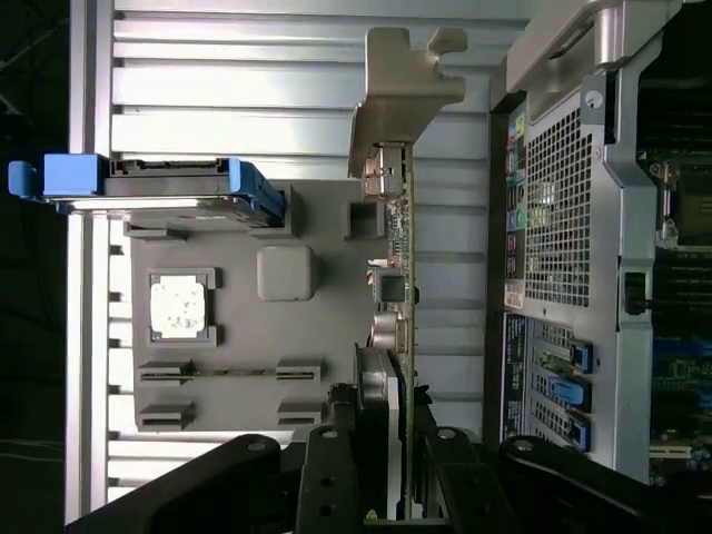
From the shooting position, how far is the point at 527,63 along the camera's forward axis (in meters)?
0.279

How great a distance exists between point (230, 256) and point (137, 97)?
0.523 feet

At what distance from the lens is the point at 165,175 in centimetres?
21.6

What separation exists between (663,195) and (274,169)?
1.043ft

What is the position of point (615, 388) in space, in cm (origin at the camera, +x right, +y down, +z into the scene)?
(12.3, 5.5, 20.4)

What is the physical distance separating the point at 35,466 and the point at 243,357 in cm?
129.0

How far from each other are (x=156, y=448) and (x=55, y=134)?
3.913ft

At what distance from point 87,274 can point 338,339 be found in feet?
0.726

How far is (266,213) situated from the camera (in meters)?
0.284

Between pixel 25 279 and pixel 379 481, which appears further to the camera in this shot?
pixel 25 279

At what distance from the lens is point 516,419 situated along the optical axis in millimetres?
355

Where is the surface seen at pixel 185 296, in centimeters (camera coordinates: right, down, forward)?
(-13.6, 1.9, 35.1)

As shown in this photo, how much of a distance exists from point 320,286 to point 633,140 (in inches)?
9.41

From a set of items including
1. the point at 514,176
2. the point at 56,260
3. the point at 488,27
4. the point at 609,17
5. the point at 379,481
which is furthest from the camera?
the point at 56,260

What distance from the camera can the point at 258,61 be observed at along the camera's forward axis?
1.209ft

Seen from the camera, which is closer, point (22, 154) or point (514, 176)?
point (514, 176)

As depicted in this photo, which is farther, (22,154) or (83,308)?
(22,154)

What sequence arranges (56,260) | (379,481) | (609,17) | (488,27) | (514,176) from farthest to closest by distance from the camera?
(56,260) → (488,27) → (514,176) → (609,17) → (379,481)

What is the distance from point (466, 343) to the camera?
373mm

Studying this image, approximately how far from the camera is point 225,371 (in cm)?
36.0

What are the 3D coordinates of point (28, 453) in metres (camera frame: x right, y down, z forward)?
(-0.932, 0.516, 1.236)

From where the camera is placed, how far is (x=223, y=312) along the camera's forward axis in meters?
0.367

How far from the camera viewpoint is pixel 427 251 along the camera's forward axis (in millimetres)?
372
